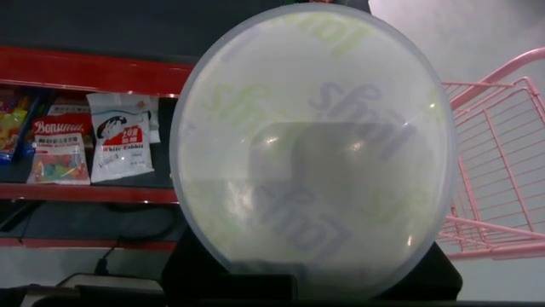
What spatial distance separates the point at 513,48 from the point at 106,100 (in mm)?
2753

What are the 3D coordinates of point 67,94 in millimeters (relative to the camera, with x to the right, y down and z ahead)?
(-530, -160, 717)

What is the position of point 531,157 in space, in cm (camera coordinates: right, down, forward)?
(148.7, 0.8, 157.9)

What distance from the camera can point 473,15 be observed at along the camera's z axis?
2222mm

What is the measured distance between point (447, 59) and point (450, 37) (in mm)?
263

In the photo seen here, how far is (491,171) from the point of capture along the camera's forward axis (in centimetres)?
145.7

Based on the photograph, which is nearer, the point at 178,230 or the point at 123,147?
the point at 123,147

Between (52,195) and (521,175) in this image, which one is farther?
(521,175)

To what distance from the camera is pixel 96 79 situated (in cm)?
30.7

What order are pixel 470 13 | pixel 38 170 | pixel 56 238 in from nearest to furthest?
pixel 38 170 < pixel 56 238 < pixel 470 13

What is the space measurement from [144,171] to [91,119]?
0.588 ft

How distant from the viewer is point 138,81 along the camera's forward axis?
31.1 cm

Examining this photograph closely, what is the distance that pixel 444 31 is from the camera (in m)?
2.08

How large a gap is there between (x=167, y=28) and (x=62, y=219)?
0.98m

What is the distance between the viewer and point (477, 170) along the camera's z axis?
146.6cm

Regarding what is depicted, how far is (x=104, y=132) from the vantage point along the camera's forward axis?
65.8 centimetres

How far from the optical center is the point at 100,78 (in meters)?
0.31
